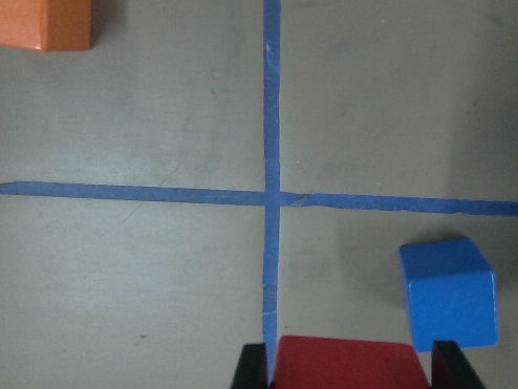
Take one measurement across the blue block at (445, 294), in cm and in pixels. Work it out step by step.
Actual size: about 5.0 cm
Edges: (406, 299), (495, 290)
Size in pixels = sqrt((495 - 406)^2 + (299 - 290)^2) = 89 px
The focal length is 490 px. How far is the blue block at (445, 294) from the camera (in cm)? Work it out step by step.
Distance from the camera = focal length * actual size / size in pixels = 490 * 5.0 / 89 = 27.5 cm
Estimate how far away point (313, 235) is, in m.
0.326
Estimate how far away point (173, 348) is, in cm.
35.6
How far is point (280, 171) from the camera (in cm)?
31.4
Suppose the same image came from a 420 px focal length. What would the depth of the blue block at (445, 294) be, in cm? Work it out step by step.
Distance from the camera = focal length * actual size / size in pixels = 420 * 5.0 / 89 = 23.6 cm
